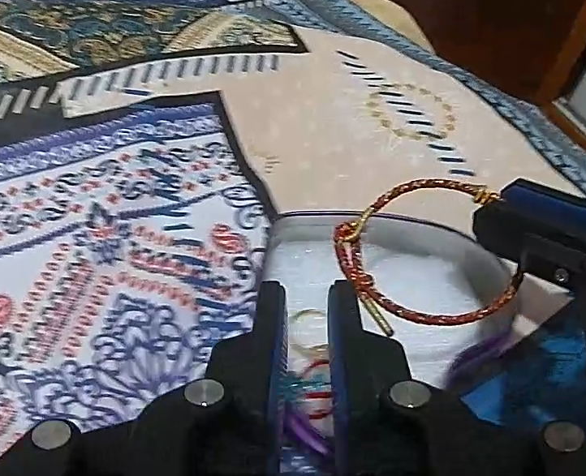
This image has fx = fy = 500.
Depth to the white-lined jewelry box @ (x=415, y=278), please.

Looks like 7.7 inches.

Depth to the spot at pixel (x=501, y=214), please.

Looks like 5.9 inches.

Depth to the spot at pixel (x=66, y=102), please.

Looks like 9.1 inches.

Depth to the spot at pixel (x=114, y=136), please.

Looks like 9.1 inches.

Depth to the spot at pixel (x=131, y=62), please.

Looks like 10.0 inches.

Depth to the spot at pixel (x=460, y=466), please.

Looks like 2.5 inches.

